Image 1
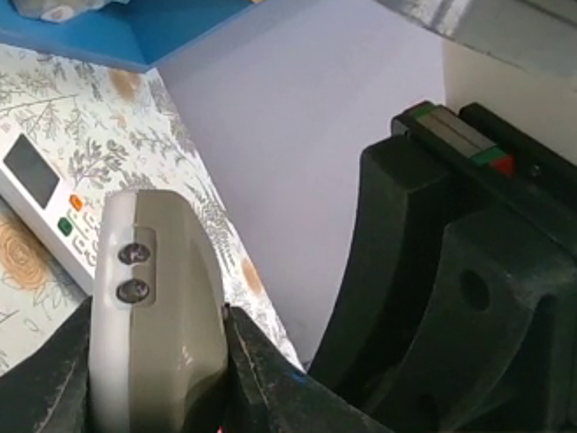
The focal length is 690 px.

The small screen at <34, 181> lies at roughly 372 mm from the camera.
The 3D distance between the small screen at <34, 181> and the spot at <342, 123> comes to 430 mm.
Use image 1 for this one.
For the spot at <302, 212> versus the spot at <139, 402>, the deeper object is the spot at <302, 212>.
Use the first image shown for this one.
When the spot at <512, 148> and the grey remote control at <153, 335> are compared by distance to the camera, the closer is the grey remote control at <153, 335>.
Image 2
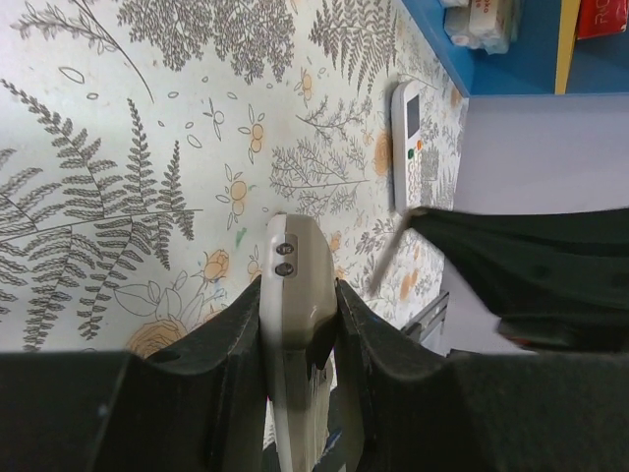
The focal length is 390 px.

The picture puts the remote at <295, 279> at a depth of 108 mm.
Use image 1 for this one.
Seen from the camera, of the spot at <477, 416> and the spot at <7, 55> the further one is the spot at <7, 55>.
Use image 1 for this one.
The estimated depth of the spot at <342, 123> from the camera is 746 mm.
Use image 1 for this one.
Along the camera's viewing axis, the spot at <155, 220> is 115 mm out.
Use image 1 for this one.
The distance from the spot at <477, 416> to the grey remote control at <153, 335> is 77 mm.
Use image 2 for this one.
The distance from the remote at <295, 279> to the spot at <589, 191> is 718 mm.
